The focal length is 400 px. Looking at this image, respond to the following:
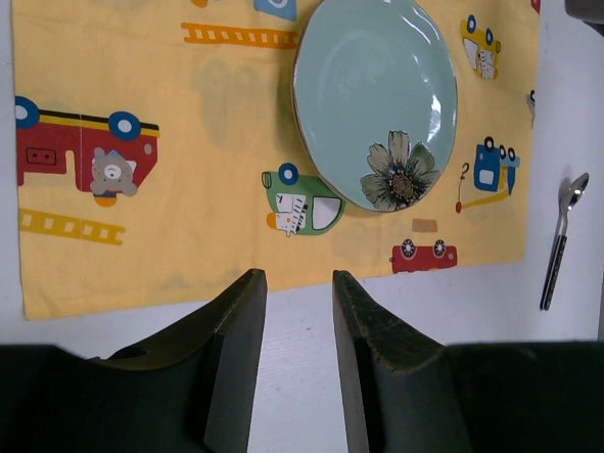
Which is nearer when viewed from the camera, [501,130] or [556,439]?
[556,439]

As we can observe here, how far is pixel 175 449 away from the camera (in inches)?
2.49

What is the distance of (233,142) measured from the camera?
11.85 inches

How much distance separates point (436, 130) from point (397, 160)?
61mm

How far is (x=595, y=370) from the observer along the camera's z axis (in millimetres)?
32

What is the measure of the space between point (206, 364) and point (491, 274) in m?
0.50

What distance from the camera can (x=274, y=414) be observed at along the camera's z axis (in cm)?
33.9

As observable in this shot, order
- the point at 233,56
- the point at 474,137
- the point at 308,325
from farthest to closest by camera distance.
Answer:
1. the point at 474,137
2. the point at 308,325
3. the point at 233,56

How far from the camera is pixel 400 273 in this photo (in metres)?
0.41

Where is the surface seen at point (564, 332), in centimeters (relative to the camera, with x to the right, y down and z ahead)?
(43.0, 17.4, 63.4)

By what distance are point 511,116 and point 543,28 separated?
14.3 centimetres

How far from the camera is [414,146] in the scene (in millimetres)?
397

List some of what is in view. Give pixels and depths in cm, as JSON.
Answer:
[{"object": "spoon", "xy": [560, 244], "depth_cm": 58.5}]

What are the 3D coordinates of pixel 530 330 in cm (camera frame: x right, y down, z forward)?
(33.6, 15.3, 57.1)

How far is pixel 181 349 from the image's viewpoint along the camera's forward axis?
76 millimetres

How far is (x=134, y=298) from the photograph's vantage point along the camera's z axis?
271 millimetres

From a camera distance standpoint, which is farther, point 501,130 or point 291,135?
point 501,130

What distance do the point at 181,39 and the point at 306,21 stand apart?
107 mm
